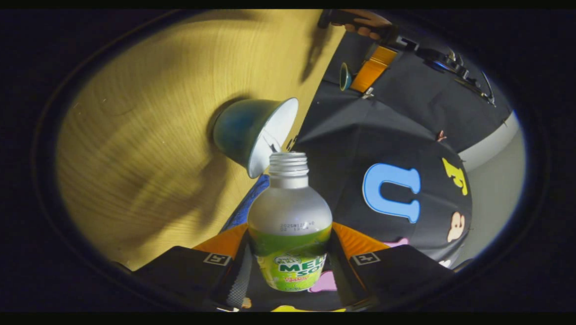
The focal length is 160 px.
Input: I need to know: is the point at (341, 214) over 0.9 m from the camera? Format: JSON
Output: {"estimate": false}
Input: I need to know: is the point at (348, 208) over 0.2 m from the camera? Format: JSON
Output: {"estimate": true}
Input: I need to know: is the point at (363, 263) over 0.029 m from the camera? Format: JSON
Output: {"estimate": true}
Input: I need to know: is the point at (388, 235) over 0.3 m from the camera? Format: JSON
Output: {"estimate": true}
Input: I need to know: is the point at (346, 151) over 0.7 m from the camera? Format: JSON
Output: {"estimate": false}
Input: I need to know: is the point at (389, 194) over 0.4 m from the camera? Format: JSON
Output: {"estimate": true}
